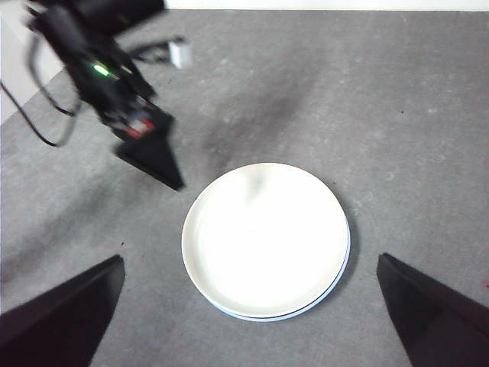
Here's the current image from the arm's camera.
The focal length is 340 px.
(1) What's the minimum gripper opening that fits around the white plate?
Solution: I'd estimate 20.8 cm.
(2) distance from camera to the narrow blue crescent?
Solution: It's 38.7 cm away.
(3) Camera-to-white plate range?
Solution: Looks like 44.4 cm.
